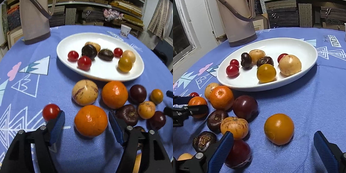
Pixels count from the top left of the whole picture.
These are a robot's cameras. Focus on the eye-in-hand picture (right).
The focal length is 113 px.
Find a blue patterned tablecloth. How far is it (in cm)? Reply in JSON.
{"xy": [339, 101], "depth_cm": 17.2}
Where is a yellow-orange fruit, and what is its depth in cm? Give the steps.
Location: (279, 129)
Edge pixels: (266, 120), (292, 137)
Apparent size = sqrt((292 - 266)^2 + (137 - 120)^2) = 31 px
Actual size: about 3.8 cm
Distance from the camera = focal length * actual size / apparent size = 113 * 3.8 / 31 = 13.9 cm
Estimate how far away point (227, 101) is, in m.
0.187
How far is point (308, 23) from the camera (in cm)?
108.7
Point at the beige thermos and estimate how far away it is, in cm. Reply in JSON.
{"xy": [238, 14], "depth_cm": 37.0}
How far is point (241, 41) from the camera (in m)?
0.488
